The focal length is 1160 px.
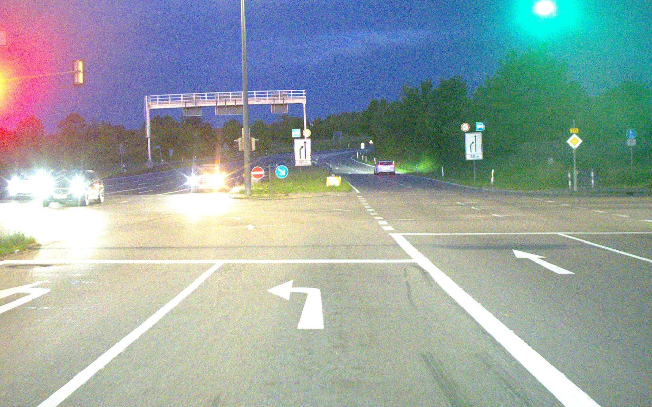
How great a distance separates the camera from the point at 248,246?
76.4 ft

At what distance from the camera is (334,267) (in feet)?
60.5

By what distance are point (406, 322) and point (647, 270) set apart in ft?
23.1

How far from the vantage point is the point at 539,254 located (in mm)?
20989

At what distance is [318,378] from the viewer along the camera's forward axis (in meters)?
8.81

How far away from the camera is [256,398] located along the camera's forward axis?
317 inches

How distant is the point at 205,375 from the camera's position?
8876 mm

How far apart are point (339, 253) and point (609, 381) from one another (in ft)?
42.4

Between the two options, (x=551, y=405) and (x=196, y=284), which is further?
(x=196, y=284)

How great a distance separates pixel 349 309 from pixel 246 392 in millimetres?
4957

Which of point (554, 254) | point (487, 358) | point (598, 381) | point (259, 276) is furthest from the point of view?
point (554, 254)

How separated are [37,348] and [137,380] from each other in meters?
2.12

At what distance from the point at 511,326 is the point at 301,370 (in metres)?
3.32

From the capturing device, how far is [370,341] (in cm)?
1072

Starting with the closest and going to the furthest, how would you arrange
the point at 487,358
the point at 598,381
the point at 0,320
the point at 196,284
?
the point at 598,381 → the point at 487,358 → the point at 0,320 → the point at 196,284

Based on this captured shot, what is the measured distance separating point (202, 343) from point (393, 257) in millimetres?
10135

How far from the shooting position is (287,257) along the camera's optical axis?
20.7 meters

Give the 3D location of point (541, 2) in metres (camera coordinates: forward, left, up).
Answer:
(29.64, -5.56, 4.99)

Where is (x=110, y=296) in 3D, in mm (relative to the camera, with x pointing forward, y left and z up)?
(14588, 2676, -1217)

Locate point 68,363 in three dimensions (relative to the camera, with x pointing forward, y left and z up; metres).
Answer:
(9.41, 2.07, -1.32)

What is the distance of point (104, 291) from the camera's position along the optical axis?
1516 cm

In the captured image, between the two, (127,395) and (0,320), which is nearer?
(127,395)

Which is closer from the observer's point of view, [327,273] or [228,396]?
[228,396]
